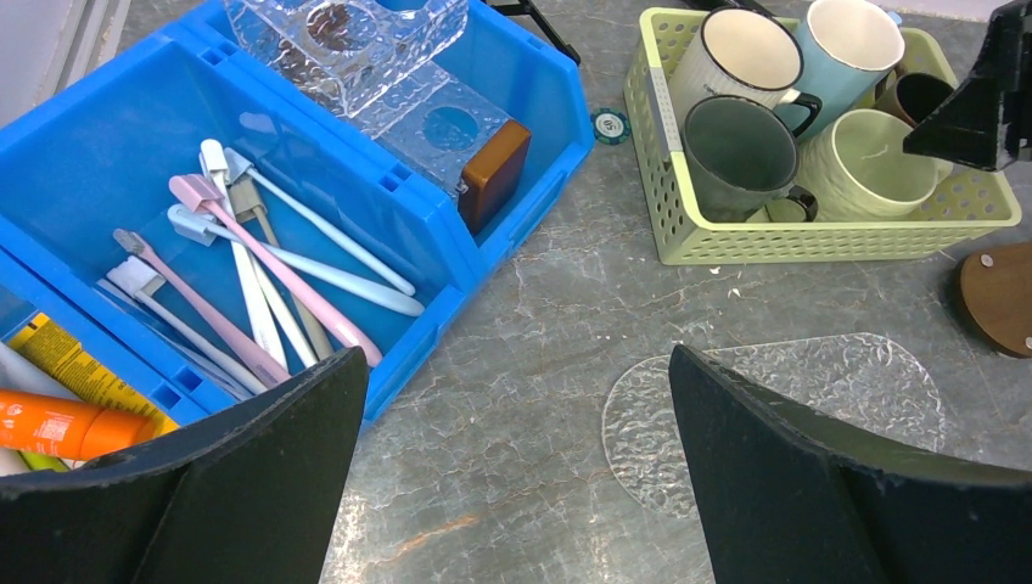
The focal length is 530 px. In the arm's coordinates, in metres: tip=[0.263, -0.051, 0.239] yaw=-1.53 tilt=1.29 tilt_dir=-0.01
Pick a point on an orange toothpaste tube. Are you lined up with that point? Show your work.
Orange toothpaste tube: at (62, 424)
Where the gripper would land if it went straight down: (466, 452)
Gap right in the image ≈ -0.213 m
Gap up in the image ≈ 0.004 m
Image right, in the arm's axes = (cos(yaw), sin(yaw)) = (cos(-1.53), sin(-1.53)) = (0.041, -0.999)
Image up, in the arm's axes = (-sin(yaw), cos(yaw)) = (0.999, 0.041)
Move = gap right · image right + gap up · image up = -0.213 · (0.041, -0.999) + 0.004 · (0.999, 0.041) = (-0.005, 0.213) m
Target = tip + move = (0.263, -0.051) + (-0.005, 0.213) = (0.258, 0.162) m
Distance to move = √((-0.005)² + 0.213²) = 0.213 m
Lined up (within 0.02 m)? 0.213 ≥ 0.02, so no
